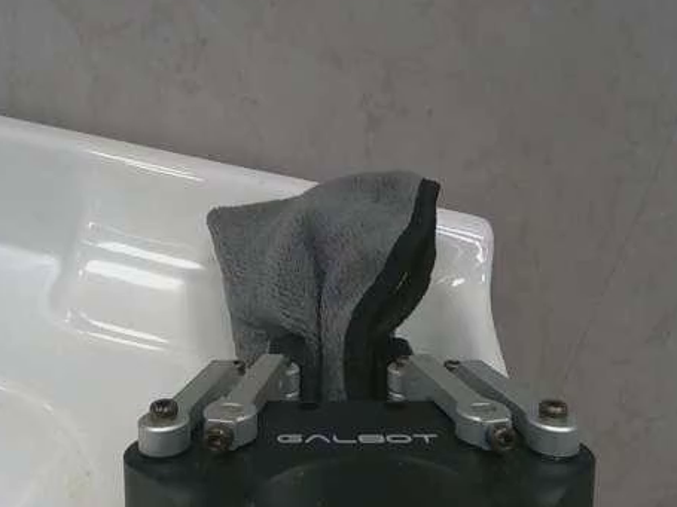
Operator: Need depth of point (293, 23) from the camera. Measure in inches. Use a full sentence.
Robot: The camera sees point (293, 23) at a depth of 11.4 inches.
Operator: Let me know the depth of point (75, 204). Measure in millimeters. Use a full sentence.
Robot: The distance between the lens and point (75, 204) is 300 millimeters.
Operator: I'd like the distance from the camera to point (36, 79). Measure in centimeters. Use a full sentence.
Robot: From the viewpoint of this photo, point (36, 79) is 30.5 centimeters away.
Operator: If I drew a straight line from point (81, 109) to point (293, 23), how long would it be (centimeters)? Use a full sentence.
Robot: A string stretched from point (81, 109) to point (293, 23) would measure 13.0 centimeters.
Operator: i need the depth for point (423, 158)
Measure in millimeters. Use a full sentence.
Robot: Seen from the camera, point (423, 158) lies at a depth of 320 millimeters.
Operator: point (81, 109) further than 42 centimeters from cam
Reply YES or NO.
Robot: NO.
